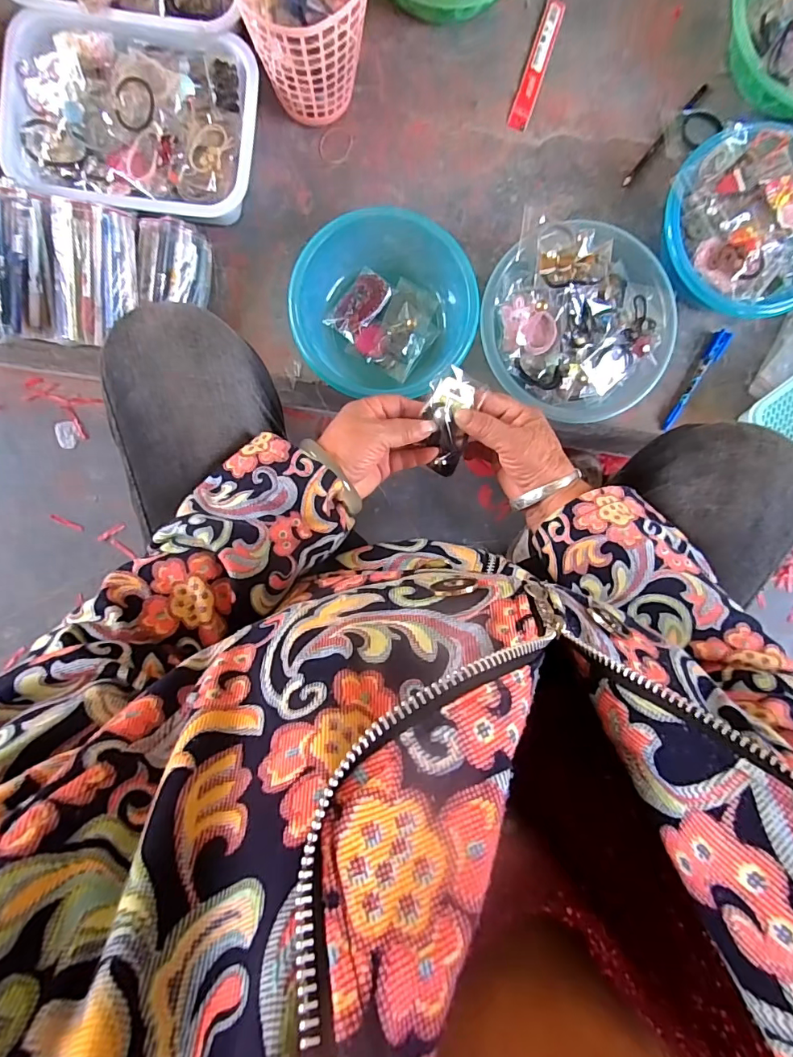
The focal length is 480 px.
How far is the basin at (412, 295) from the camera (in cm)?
60.8
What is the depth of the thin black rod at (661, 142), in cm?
64.9
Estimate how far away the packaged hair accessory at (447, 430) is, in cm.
41.9
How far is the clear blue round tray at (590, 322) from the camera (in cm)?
61.7
